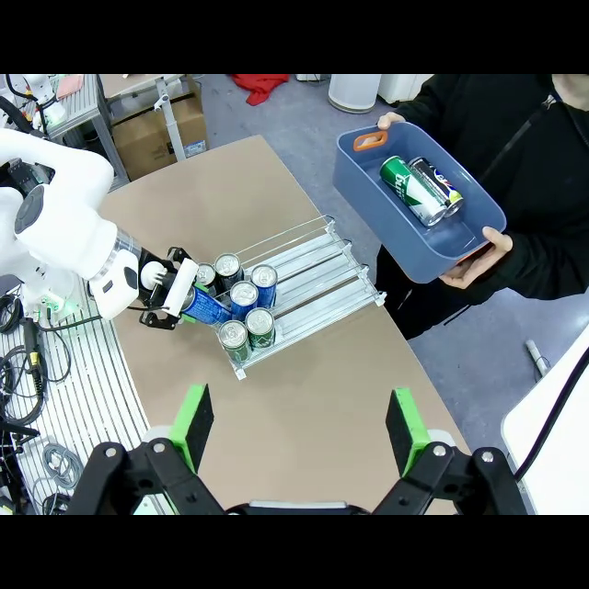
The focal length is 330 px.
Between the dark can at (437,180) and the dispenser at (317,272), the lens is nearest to the dark can.
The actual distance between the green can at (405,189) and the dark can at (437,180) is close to 0.062 meters.
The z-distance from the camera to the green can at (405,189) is 0.520 meters.
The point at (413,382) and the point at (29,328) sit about 1.069 meters from each other.
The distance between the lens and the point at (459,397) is 1.599 meters.
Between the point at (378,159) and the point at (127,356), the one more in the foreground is the point at (378,159).
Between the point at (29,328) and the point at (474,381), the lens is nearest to the point at (29,328).
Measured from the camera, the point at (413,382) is 0.696 meters away.
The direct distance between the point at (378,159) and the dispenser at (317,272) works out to 0.306 meters.
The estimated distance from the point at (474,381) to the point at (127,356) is 1.718 meters.
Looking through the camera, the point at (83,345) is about 0.825 meters away.
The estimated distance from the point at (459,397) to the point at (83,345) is 1.746 meters.
